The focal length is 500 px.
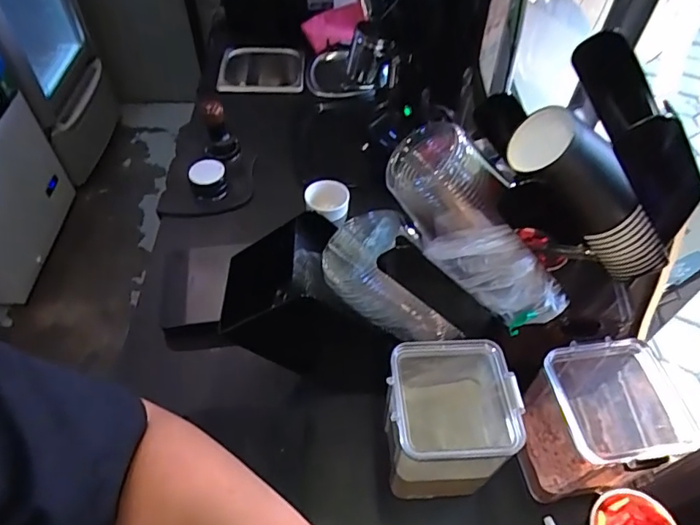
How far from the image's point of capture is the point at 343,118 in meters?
1.022

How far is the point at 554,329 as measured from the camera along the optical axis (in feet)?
1.732

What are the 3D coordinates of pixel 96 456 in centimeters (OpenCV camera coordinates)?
(-14.0, 10.7, 27.6)

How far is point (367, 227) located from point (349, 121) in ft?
1.943

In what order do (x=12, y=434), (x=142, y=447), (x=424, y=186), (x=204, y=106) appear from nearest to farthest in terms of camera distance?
(x=12, y=434) → (x=142, y=447) → (x=424, y=186) → (x=204, y=106)

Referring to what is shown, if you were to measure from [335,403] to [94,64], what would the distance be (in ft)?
5.951

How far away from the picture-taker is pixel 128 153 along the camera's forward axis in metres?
2.220

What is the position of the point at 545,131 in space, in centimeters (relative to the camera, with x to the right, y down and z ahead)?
(14.6, -9.8, 37.2)

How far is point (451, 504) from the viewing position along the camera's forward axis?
21.50 inches

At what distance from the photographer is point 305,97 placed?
1005 mm

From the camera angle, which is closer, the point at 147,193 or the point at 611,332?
the point at 611,332

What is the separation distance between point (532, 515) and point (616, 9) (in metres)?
0.658

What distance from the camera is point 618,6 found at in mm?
685

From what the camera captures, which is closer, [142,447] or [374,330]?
[142,447]

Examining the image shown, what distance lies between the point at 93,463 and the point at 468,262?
289 millimetres

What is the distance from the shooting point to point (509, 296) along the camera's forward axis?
0.425 metres

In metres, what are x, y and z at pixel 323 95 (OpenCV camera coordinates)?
(-0.052, -0.327, 0.977)

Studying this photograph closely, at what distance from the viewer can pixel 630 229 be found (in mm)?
400

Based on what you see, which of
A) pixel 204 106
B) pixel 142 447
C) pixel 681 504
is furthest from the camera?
pixel 204 106

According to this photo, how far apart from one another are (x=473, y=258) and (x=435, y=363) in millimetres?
160

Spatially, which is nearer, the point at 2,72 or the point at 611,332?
the point at 611,332

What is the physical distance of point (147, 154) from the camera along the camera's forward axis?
2188 mm

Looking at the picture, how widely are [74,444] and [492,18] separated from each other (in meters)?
0.773
